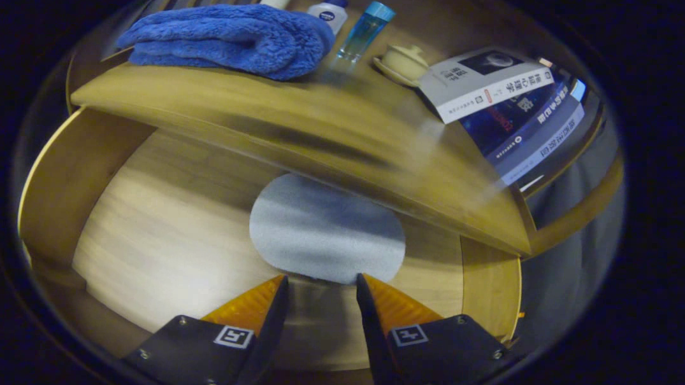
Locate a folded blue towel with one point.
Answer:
(227, 39)

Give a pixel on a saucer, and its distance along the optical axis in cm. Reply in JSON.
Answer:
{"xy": [395, 75], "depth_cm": 26.2}

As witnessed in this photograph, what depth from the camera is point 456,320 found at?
0.216 feet

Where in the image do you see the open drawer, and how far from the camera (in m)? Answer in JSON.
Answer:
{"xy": [167, 217], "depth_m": 0.131}

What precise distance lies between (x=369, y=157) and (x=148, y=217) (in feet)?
0.61

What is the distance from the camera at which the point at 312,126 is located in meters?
0.10

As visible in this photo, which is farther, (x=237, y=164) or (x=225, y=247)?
(x=237, y=164)

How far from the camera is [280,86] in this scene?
0.12 m

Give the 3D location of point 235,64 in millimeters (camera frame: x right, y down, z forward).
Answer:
(-63, -92, 92)

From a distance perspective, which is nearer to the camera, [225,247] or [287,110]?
[287,110]

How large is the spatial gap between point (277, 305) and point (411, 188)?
105mm

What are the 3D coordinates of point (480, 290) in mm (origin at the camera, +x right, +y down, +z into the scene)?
(207, 160, 224)

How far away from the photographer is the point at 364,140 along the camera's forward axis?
0.385ft

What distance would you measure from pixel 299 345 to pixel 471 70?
0.45 m

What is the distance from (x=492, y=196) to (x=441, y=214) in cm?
13.1

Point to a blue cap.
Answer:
(336,0)

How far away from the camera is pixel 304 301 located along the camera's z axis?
0.15 meters

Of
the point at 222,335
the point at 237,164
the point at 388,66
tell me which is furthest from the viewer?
the point at 388,66

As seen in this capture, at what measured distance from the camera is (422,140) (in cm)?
16.2

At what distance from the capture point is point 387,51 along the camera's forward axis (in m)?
0.25

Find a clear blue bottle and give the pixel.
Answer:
[364,30]

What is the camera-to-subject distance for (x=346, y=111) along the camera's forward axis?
132mm
